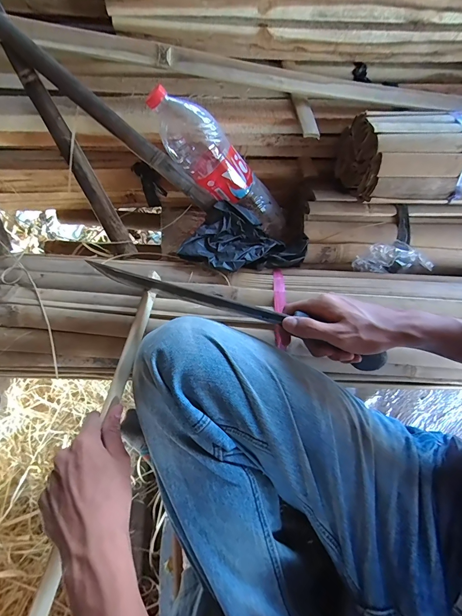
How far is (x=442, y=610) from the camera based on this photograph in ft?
1.00

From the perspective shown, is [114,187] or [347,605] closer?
[347,605]

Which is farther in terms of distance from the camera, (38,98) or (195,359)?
(38,98)

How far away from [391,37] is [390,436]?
2.129 feet

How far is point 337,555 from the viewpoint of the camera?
361 millimetres

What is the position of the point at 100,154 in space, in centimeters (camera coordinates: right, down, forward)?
(-23.2, -27.2, 55.2)

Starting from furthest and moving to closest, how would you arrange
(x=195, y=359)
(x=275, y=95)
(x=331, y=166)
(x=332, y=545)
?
1. (x=331, y=166)
2. (x=275, y=95)
3. (x=332, y=545)
4. (x=195, y=359)

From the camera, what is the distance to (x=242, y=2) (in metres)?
0.48

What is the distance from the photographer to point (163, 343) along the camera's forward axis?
1.079 ft

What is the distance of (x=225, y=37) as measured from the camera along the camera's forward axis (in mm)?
520

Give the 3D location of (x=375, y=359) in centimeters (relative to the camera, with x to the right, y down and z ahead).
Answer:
(18.3, 6.5, 39.3)

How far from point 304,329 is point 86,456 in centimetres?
26.8

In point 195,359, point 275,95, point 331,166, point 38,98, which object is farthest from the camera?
point 331,166

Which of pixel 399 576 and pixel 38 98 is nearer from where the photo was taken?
pixel 399 576

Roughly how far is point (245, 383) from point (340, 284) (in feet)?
0.81

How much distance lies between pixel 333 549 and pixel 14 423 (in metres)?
0.90

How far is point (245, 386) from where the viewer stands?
0.34m

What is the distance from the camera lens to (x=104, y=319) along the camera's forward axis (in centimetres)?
44.6

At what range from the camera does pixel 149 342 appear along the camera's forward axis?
34.3cm

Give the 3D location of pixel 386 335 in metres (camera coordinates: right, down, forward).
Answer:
(0.172, 0.030, 0.344)

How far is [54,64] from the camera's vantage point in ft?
1.48

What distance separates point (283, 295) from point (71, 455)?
336mm

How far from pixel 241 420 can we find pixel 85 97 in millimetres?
504
